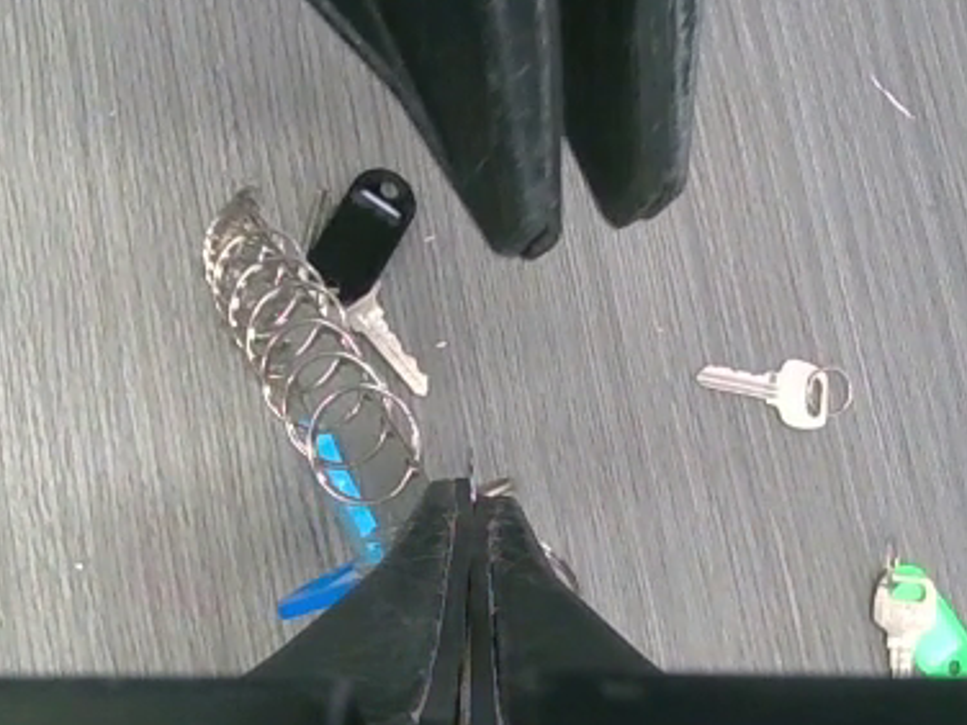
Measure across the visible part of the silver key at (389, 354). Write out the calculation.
Actual size ≈ 3.2 cm
Edge pixels: (359, 300), (409, 390)
Apparent size = √((409 - 359)² + (390 - 300)²) = 103 px
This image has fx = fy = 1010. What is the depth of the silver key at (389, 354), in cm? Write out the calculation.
Depth = focal length × actual size / apparent size = 1010 × 3.2 / 103 = 31.4 cm
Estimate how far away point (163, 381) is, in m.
0.29
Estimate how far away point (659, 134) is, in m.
0.13
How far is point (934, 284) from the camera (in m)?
0.38
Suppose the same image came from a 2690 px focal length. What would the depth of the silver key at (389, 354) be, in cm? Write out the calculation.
Depth = focal length × actual size / apparent size = 2690 × 3.2 / 103 = 83.6 cm
